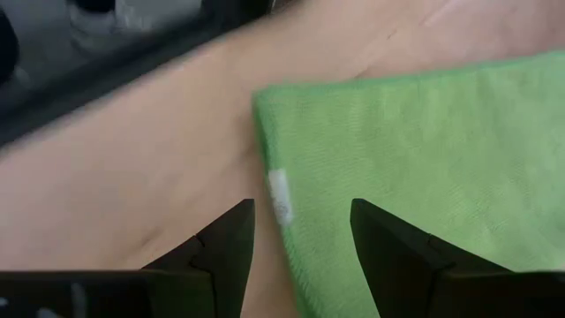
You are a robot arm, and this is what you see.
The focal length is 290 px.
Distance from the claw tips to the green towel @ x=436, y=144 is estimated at 11.7 centimeters.
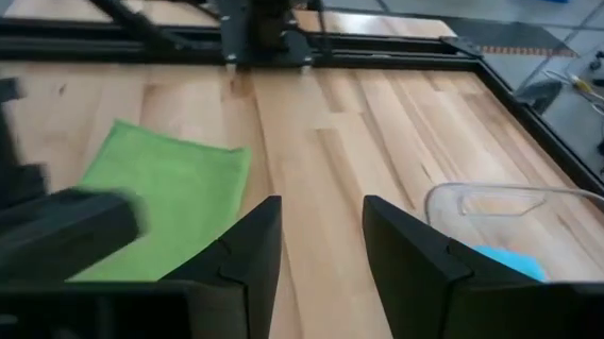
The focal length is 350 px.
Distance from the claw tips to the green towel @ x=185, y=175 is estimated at 26.5 centimeters.
